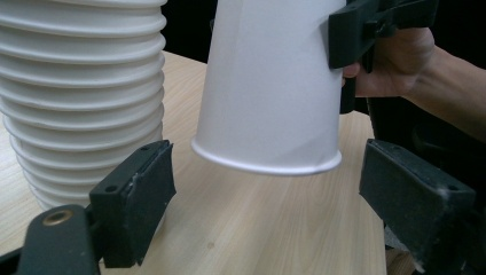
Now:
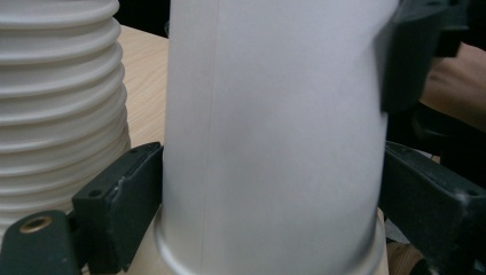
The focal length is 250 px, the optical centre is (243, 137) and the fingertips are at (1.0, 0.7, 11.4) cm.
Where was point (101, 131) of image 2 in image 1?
[143, 140]
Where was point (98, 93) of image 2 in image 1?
[141, 110]
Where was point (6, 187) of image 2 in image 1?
[61, 178]
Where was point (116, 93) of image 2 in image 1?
[155, 110]
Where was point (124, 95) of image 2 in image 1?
[160, 112]
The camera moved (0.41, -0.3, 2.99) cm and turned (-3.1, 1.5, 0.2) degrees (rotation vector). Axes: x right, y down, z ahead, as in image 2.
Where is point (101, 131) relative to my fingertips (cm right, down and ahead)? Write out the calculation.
In image 1: (143, 140)
Lens distortion: small
With the camera's turn undone = (143, 140) rotated by (3.1, -1.5, -0.2) degrees = (135, 127)
Shift in x = 135 - 101 = 34 px
Pixels from centre = 135 - 243 = -108 px
Depth = (focal length × move right - pixels from centre × move ahead) / shift = (250 × 0.41 - (-108) × 2.99) / 34 = (102.5 - (-322.92)) / 34 = 425.42 / 34 = 12.5 cm
Right of the camera = (x - centre x) × depth / focal length = (101 - 243) × 12.5 / 250 = -7.1 cm
Down from the camera = (y - centre y) × depth / focal length = (131 - 137) × 12.5 / 250 = -0.3 cm
Offset = (right, down, depth) - fingertips = (-7.1, -0.3, 12.5) - (1.0, 0.7, 11.4) = (-8.1, -1.0, 1.1) cm
If I closed now, would that point be between the fingertips? no
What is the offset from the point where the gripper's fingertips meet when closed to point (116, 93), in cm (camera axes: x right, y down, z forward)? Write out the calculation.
In image 1: (155, 110)
Lens distortion: small
With the camera's turn undone = (155, 110) rotated by (3.1, -1.5, -0.2) degrees = (147, 96)
Shift in x = 147 - 116 = 31 px
Pixels from centre = 147 - 243 = -96 px
Depth = (focal length × move right - pixels from centre × move ahead) / shift = (250 × 0.41 - (-96) × 2.99) / 31 = (102.5 - (-287.04)) / 31 = 389.54 / 31 = 12.6 cm
Right of the camera = (x - centre x) × depth / focal length = (116 - 243) × 12.6 / 250 = -6.4 cm
Down from the camera = (y - centre y) × depth / focal length = (93 - 137) × 12.6 / 250 = -2.2 cm
Offset = (right, down, depth) - fingertips = (-6.4, -2.2, 12.6) - (1.0, 0.7, 11.4) = (-7.4, -2.9, 1.2) cm
If I closed now, would that point be between the fingertips? no
